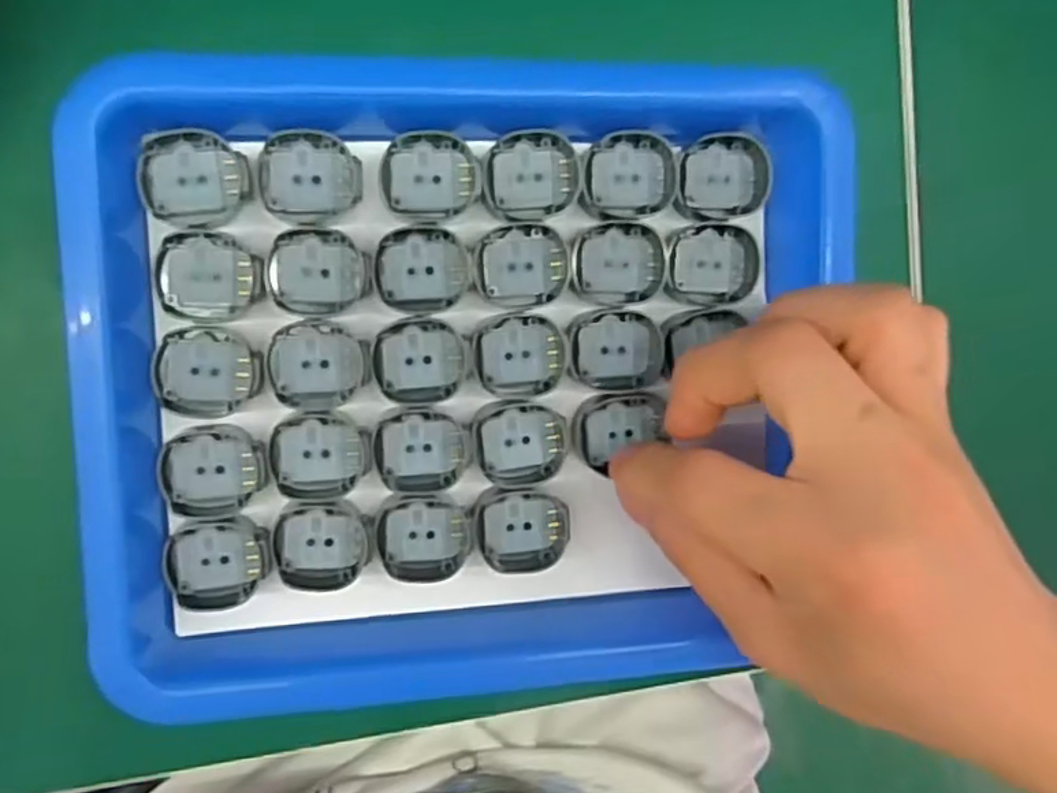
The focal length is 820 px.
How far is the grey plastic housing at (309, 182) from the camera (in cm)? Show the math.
Edges: (257, 176), (361, 176)
True span ≈ 2.9 cm
Apparent span = 361 − 257 = 104 px
Depth = focal length × true span ÷ apparent span = 820 × 2.9 ÷ 104 = 22.9 cm
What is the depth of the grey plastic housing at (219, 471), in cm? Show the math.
Edges: (160, 472), (266, 473)
True span ≈ 3.0 cm
Apparent span = √((266 − 160)² + (473 − 472)²) = 106 px
Depth = focal length × true span ÷ apparent span = 820 × 3.0 ÷ 106 = 23.2 cm
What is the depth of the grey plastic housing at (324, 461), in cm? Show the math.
Edges: (269, 456), (367, 456)
True span ≈ 2.8 cm
Apparent span = 367 − 269 = 98 px
Depth = focal length × true span ÷ apparent span = 820 × 2.8 ÷ 98 = 23.4 cm
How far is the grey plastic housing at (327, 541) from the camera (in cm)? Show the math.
Edges: (273, 547), (370, 547)
True span ≈ 2.8 cm
Apparent span = 370 − 273 = 97 px
Depth = focal length × true span ÷ apparent span = 820 × 2.8 ÷ 97 = 23.7 cm
